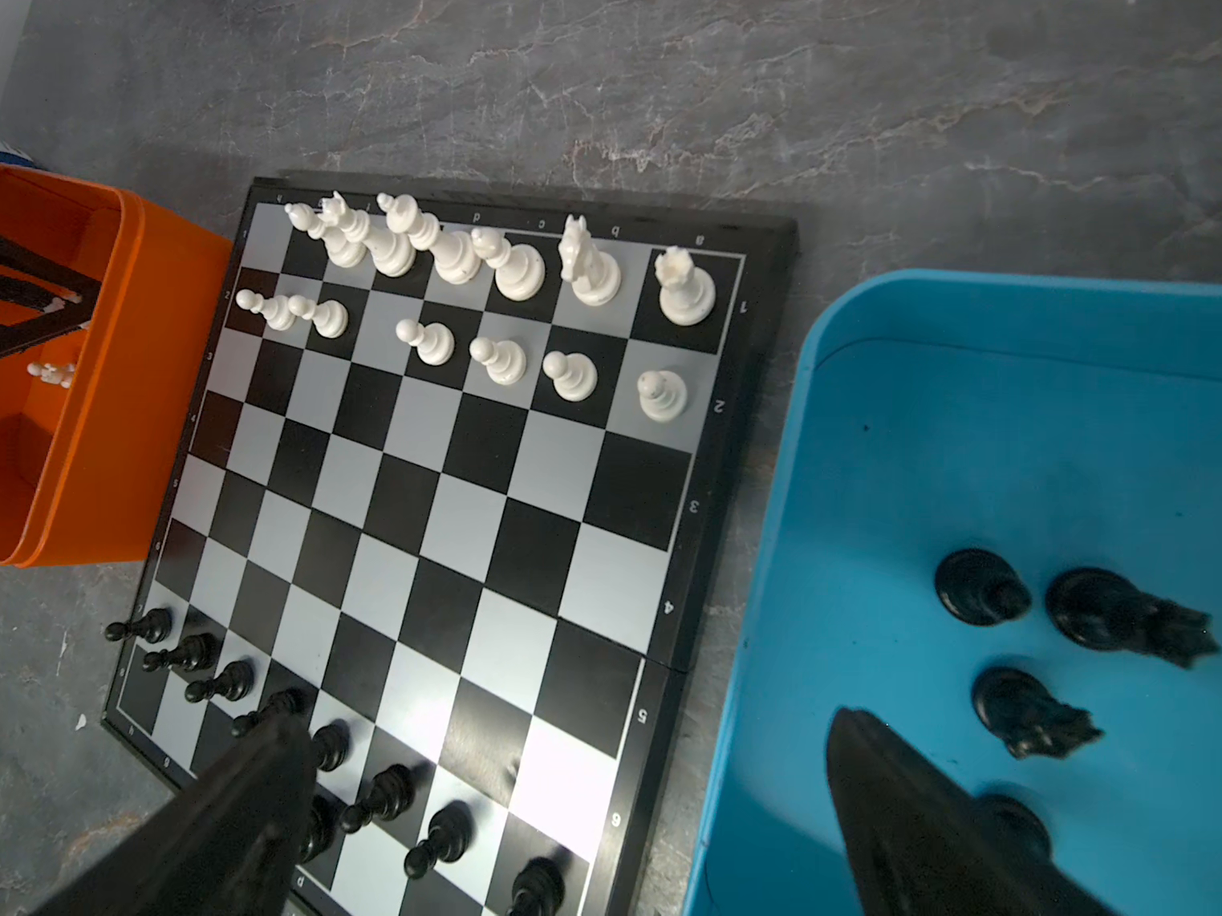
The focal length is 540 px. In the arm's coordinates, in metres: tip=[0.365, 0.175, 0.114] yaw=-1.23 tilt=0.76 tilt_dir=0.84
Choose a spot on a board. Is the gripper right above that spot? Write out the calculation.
Board: pixel (480, 537)
Spot straight below the gripper: (673, 649)
Gap right in the picture ~ -0.072 m
Gap up in the picture ~ 0.033 m
Picture right, in the arm's axes = (cos(yaw), sin(yaw)) = (cos(-1.23), sin(-1.23)) = (0.334, -0.942)
Picture up, in the arm's axes = (-sin(yaw), cos(yaw)) = (0.942, 0.334)
Move = gap right * picture right + gap up * picture up = -0.072 * (0.334, -0.942) + 0.033 * (0.942, 0.334) = (0.007, 0.079) m
Goal = tip + move = (0.365, 0.175) + (0.007, 0.079) = (0.372, 0.254) m
Length of the move = sqrt(0.007**2 + 0.079**2) = 0.079 m
Lined up (within 0.02 m)? 0.079 >= 0.02, so no
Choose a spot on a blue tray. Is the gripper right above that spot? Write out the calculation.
Blue tray: pixel (1065, 302)
Spot straight below the gripper: (673, 649)
Gap right in the picture ~ 0.096 m
Gap up in the picture ~ 0.079 m
Picture right, in the arm's axes = (cos(yaw), sin(yaw)) = (cos(-1.23), sin(-1.23)) = (0.334, -0.942)
Picture up, in the arm's axes = (-sin(yaw), cos(yaw)) = (0.942, 0.334)
Move = gap right * picture right + gap up * picture up = 0.096 * (0.334, -0.942) + 0.079 * (0.942, 0.334) = (0.106, -0.064) m
Goal = tip + move = (0.365, 0.175) + (0.106, -0.064) = (0.471, 0.111) m
Length of the move = sqrt(0.106**2 + (-0.064)**2) = 0.124 m
Lined up (within 0.02 m)? 0.124 >= 0.02, so no
